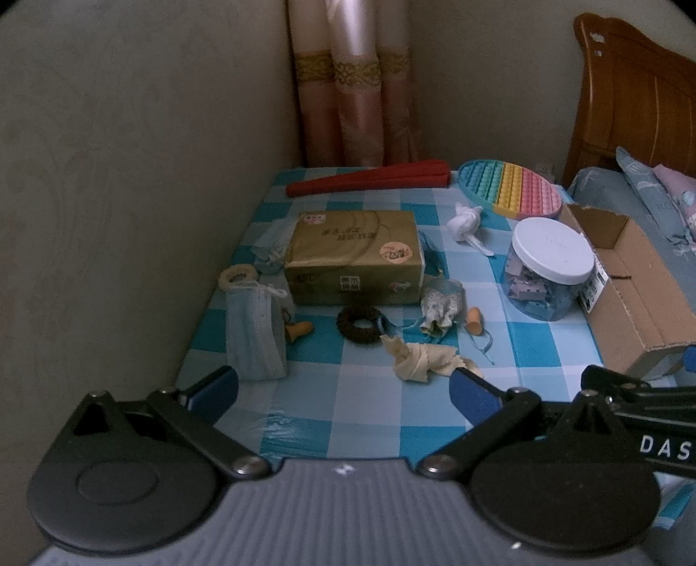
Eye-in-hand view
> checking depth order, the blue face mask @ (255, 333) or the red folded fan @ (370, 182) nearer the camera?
The blue face mask
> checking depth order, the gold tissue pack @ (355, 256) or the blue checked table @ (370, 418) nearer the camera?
The blue checked table
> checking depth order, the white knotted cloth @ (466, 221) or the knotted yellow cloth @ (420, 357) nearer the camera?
The knotted yellow cloth
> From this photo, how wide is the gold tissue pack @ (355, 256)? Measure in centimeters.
13.5 cm
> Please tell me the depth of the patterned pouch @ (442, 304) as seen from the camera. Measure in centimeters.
31.2 cm
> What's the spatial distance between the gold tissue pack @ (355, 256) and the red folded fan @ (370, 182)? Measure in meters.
0.258 m
